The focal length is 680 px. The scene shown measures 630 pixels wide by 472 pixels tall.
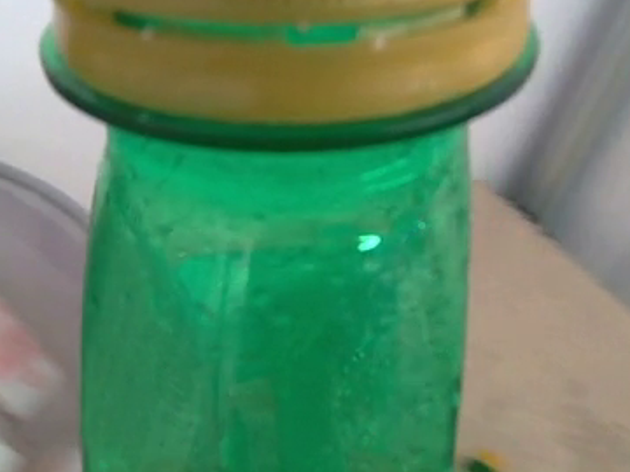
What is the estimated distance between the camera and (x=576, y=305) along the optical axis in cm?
79.6

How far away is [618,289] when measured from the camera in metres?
0.90

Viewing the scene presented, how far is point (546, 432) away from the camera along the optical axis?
0.64 m

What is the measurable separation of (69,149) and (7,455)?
38.9 cm

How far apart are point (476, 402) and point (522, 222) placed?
327 millimetres

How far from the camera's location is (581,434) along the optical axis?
0.65 meters

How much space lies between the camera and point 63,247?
30.6cm

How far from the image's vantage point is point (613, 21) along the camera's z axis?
829mm

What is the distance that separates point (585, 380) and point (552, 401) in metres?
0.06

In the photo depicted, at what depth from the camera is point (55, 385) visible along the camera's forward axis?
327mm

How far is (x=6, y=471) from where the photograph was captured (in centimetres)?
25.1

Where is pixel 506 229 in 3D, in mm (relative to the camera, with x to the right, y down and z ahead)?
(239, -8, 880)

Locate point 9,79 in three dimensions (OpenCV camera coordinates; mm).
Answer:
(-244, -125, 523)

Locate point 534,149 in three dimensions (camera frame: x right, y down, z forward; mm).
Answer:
(296, -118, 951)

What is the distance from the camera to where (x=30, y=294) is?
1.091 ft
